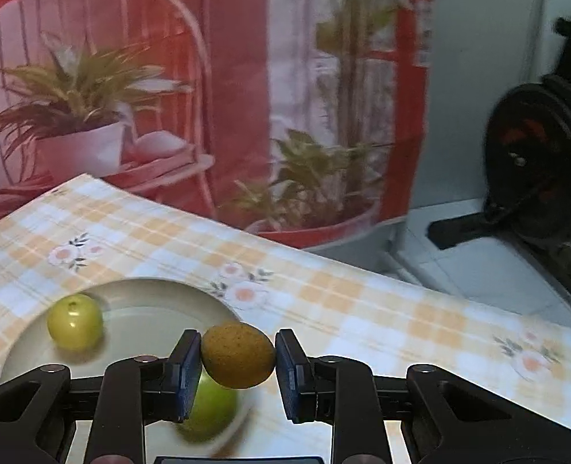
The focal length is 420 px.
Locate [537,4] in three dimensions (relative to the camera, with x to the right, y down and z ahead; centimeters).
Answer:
(91.8, -79.8, 116.6)

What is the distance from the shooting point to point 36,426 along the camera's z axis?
59mm

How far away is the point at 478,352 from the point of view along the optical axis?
33.1cm

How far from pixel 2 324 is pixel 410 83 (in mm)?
850

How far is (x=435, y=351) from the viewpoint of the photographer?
33.3 cm

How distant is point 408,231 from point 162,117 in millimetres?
937

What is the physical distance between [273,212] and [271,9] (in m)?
0.398

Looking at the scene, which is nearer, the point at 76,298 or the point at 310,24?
the point at 76,298

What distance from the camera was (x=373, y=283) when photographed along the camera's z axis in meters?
0.409

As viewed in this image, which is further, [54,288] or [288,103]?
[288,103]

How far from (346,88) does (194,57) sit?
1.009ft

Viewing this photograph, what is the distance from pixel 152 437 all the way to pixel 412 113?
0.837 m

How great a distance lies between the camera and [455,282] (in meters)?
1.174

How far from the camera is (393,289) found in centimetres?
40.4

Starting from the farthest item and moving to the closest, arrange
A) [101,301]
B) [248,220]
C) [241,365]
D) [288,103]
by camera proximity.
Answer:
1. [248,220]
2. [288,103]
3. [101,301]
4. [241,365]

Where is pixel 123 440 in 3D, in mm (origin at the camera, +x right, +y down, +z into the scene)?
(-26, 35, 62)

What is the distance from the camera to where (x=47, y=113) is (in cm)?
55.3

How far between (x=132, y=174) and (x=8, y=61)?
281 millimetres

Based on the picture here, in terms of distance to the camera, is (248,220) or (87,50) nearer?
(87,50)

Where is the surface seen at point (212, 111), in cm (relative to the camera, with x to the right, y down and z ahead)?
(-12.0, -20.3, 69.6)

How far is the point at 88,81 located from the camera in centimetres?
56.3

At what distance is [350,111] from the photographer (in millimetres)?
821

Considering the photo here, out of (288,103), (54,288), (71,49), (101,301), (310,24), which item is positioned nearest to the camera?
(101,301)
